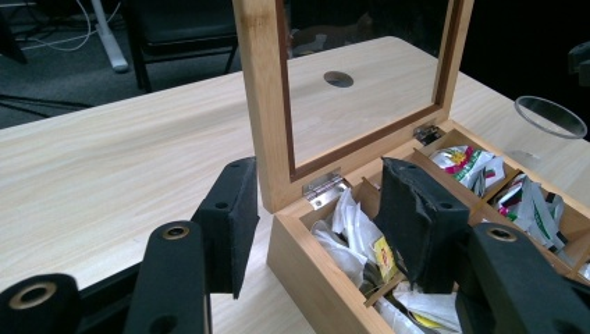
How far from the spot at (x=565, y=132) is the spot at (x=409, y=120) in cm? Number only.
18.0

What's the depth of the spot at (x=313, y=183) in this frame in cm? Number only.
22.2

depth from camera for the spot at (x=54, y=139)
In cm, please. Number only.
32.0

